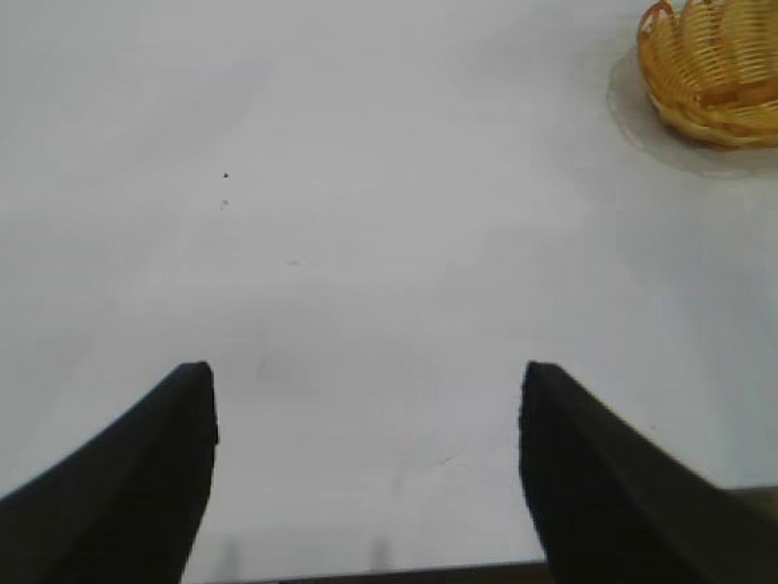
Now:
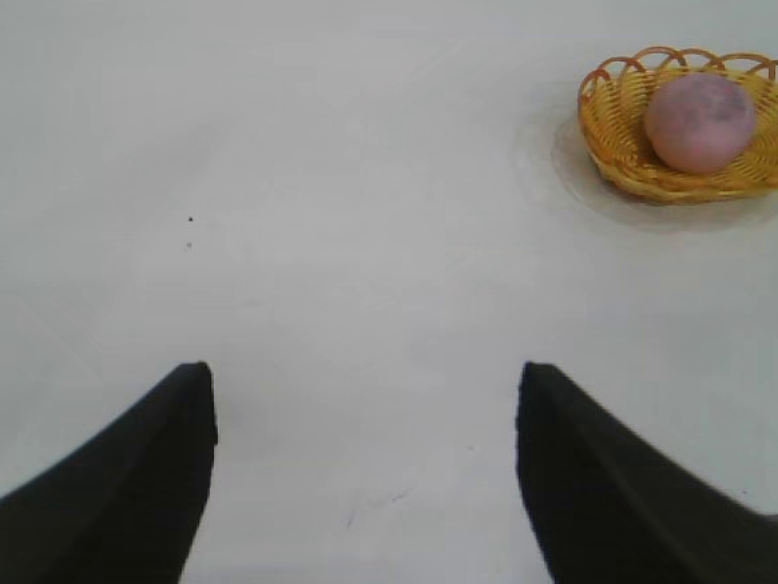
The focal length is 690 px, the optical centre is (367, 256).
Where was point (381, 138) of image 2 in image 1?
[425, 81]
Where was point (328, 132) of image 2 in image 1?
[368, 76]
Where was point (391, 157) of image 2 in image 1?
[434, 101]
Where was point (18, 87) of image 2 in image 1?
[52, 33]
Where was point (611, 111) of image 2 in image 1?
[673, 48]
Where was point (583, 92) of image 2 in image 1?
[643, 28]
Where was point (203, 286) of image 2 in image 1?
[244, 239]
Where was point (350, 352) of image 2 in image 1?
[393, 306]
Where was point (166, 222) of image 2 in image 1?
[204, 173]
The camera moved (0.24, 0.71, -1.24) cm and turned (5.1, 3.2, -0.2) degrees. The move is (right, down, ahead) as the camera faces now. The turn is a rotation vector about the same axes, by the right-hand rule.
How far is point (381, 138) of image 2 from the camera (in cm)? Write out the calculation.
Same point in image 1: (425, 81)
Lens distortion: small
With the camera's turn undone = (425, 81) rotated by (-5.1, -3.2, 0.2) degrees = (386, 146)
Disparity in y = 146 − 138 = 8 px, too small to triangulate
Depth by eye ≈ 47.5 cm
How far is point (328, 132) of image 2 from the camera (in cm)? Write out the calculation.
Same point in image 1: (368, 76)
Lens distortion: small
With the camera's turn undone = (368, 76) rotated by (-5.1, -3.2, 0.2) degrees = (330, 140)
Disparity in y = 140 − 132 = 8 px, too small to triangulate
Depth by eye ≈ 47.8 cm
